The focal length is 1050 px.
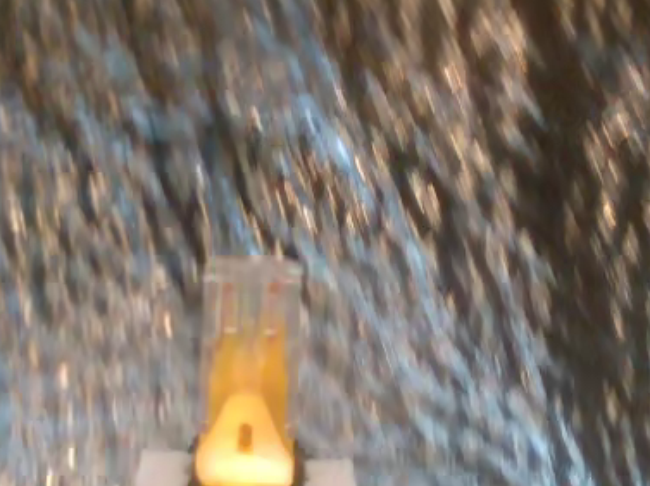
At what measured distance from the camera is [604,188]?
263mm

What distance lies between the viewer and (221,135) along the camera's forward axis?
0.236 m

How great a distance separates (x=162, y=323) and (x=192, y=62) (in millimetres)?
66

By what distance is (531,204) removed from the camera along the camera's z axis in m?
0.260

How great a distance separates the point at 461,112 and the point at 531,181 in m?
0.027

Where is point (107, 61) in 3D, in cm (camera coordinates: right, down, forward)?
(-4.7, -3.9, 22.4)

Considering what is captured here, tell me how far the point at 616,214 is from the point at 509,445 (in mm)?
72

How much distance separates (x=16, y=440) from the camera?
263mm

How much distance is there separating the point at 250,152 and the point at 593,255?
94 millimetres

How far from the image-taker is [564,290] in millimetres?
274

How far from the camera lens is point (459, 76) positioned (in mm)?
242

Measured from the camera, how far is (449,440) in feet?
0.951

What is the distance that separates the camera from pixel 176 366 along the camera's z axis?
262mm

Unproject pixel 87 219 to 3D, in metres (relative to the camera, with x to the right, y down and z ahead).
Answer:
(-0.055, -0.005, 0.239)

